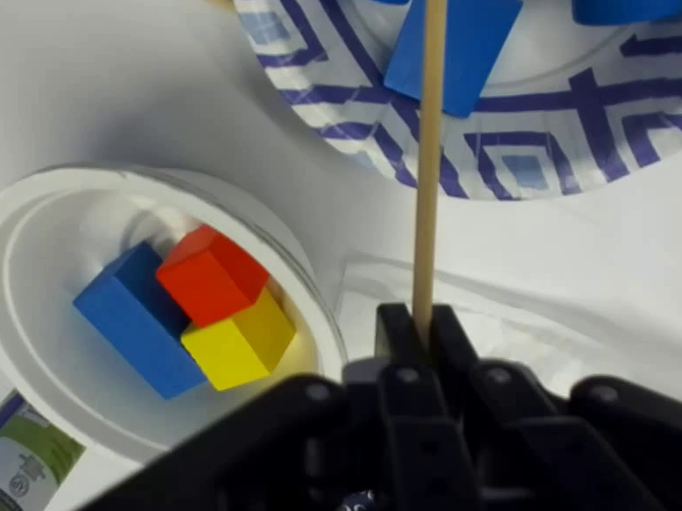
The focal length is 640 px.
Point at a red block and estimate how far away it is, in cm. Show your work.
Location: (211, 276)
Edge pixels: (177, 245), (241, 309)
Apparent span = √((241 − 177)² + (309 − 245)²) = 91 px
Physical span ≈ 3.6 cm
Distance from the camera = focal length × physical span ÷ apparent span = 640 × 3.6 ÷ 91 = 25.3 cm
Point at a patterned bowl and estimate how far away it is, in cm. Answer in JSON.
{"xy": [605, 96], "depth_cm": 18.8}
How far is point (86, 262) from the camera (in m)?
0.283
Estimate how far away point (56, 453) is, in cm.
32.1
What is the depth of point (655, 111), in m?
0.174
